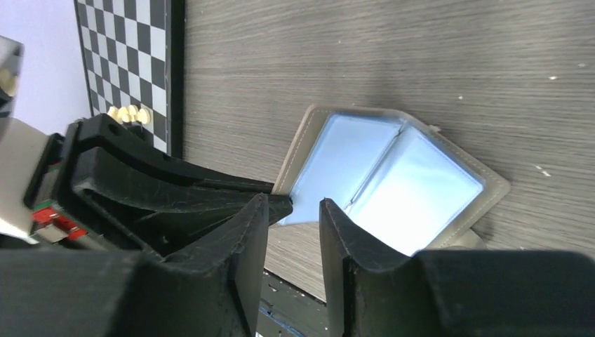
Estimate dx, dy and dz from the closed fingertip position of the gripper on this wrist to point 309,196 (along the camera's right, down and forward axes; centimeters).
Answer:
(1.0, 0.2, 6.3)

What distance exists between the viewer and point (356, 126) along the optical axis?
0.184 m

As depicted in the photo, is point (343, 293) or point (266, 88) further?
point (266, 88)

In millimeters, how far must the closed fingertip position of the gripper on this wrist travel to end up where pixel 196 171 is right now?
68

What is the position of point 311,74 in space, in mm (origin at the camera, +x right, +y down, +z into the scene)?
(11, -82, 259)

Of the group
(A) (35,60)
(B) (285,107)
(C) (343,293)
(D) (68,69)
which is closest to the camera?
(C) (343,293)

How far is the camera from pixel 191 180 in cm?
17.6

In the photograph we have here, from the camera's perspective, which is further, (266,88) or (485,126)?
(266,88)

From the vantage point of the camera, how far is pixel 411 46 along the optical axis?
20.2 centimetres

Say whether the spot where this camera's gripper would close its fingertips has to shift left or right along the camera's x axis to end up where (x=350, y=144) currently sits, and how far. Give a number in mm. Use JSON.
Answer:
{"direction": "right", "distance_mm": 36}

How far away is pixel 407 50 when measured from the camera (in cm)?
20.5

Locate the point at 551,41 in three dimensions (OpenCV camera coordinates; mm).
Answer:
(133, -67, 158)

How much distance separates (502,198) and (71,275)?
0.716 feet

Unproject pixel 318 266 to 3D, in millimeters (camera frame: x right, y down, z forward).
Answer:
(19, 99, 310)

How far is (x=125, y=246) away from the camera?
14.3 centimetres

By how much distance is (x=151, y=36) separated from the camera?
1.219 ft

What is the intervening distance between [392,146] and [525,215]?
9.1cm

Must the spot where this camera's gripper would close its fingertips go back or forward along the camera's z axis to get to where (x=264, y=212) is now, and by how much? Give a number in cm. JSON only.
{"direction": "back", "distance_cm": 2.2}

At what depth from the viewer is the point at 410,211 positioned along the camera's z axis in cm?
22.2

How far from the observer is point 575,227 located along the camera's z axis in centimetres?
17.0

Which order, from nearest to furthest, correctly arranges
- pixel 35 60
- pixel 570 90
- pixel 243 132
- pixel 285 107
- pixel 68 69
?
pixel 570 90, pixel 285 107, pixel 243 132, pixel 35 60, pixel 68 69

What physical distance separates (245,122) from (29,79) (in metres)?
0.470

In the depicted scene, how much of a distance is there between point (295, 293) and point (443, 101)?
10.08 inches

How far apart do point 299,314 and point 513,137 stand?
0.280 meters

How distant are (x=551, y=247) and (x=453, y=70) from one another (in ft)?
0.398

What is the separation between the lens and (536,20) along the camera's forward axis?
159 mm

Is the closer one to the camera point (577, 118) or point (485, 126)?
point (577, 118)
